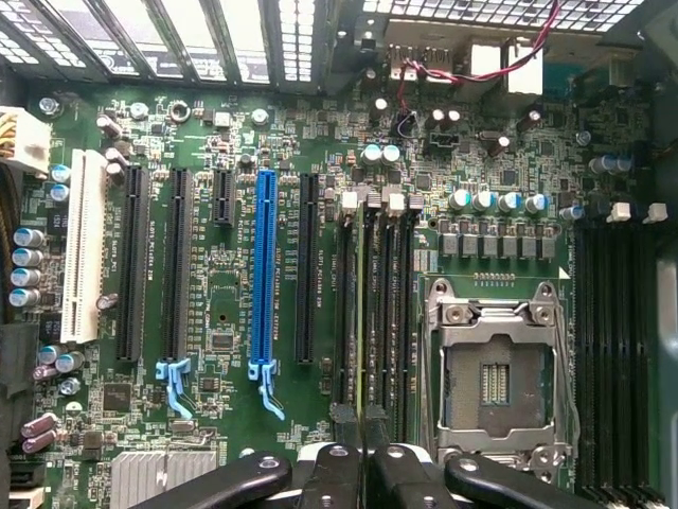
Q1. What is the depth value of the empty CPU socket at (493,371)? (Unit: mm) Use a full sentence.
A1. The camera sees the empty CPU socket at (493,371) at a depth of 210 millimetres.

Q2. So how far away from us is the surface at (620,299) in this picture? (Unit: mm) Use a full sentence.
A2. The picture puts the surface at (620,299) at a depth of 219 millimetres.

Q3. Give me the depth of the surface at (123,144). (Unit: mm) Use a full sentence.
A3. Measured from the camera, the surface at (123,144) is 201 millimetres away.

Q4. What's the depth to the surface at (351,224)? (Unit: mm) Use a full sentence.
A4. The surface at (351,224) has a depth from the camera of 204 millimetres.

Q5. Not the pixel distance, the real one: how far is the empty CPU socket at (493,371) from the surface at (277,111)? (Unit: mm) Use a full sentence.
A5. The distance separating the empty CPU socket at (493,371) and the surface at (277,111) is roughly 171 millimetres.

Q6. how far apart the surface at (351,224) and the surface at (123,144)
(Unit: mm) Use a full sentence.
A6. The segment joining the surface at (351,224) and the surface at (123,144) has a length of 117 millimetres.

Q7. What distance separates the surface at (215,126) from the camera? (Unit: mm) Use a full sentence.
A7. The camera is separated from the surface at (215,126) by 207 millimetres.

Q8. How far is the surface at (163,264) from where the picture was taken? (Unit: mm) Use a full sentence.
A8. The estimated depth of the surface at (163,264) from the camera is 201 millimetres.

